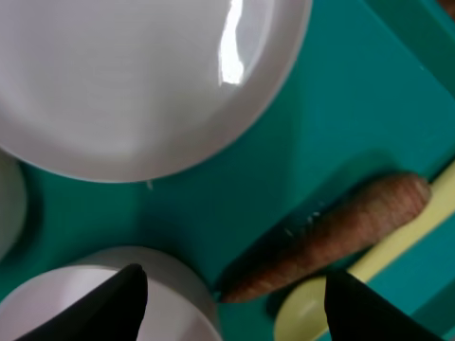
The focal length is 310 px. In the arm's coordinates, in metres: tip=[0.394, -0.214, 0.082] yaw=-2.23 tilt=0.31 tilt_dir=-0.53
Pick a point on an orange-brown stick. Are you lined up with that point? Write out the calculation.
Orange-brown stick: pixel (391, 202)
Spot straight below the gripper: (241, 210)
Gap right in the image: about 0.071 m
Gap up in the image: about 0.012 m
Image right, in the arm's axes = (cos(yaw), sin(yaw)) = (cos(-2.23), sin(-2.23)) = (-0.612, -0.790)
Image up, in the arm's axes = (-sin(yaw), cos(yaw)) = (0.790, -0.612)
Move = gap right * image right + gap up * image up = 0.071 * (-0.612, -0.790) + 0.012 * (0.790, -0.612) = (-0.034, -0.063) m
Goal = tip + move = (0.394, -0.214) + (-0.034, -0.063) = (0.360, -0.277) m
Distance to move = sqrt((-0.034)^2 + (-0.063)^2) = 0.072 m
Lined up (within 0.02 m)? 0.072 >= 0.02, so no
